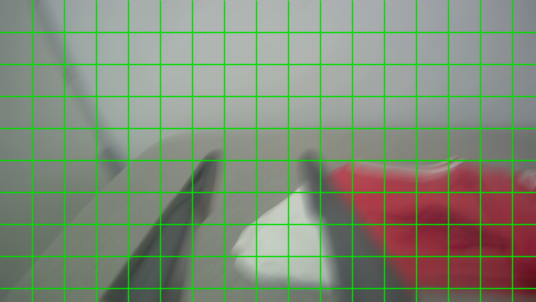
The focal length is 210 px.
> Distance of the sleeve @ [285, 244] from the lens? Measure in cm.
22.5 centimetres
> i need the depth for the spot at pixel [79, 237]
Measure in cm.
27.0 centimetres
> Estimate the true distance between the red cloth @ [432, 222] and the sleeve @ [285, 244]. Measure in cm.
15.3 centimetres
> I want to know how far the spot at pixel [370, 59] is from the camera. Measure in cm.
51.7 centimetres
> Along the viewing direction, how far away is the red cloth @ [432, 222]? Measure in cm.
20.2 centimetres
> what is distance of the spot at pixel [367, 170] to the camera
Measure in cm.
29.8 centimetres
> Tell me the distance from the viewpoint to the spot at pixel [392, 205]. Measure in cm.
21.5 centimetres
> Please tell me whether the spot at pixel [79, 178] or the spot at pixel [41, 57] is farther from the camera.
the spot at pixel [79, 178]
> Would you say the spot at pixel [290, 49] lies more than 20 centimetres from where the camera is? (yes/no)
yes
